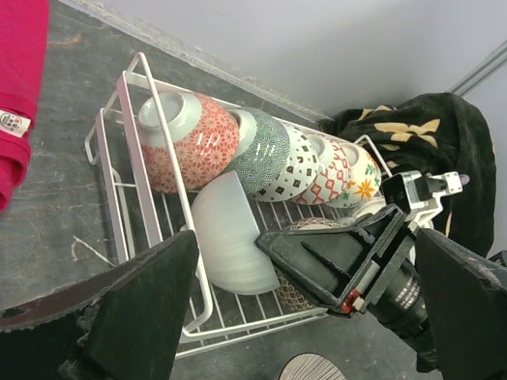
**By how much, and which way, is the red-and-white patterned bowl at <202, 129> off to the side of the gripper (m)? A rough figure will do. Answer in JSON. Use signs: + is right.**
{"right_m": -0.10}

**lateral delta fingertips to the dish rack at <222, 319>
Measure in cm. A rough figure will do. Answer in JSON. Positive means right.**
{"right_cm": -9}

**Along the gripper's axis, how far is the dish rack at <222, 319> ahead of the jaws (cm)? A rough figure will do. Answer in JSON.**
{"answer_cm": 7}

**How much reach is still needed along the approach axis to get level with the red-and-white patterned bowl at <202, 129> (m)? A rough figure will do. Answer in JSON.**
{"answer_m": 0.19}

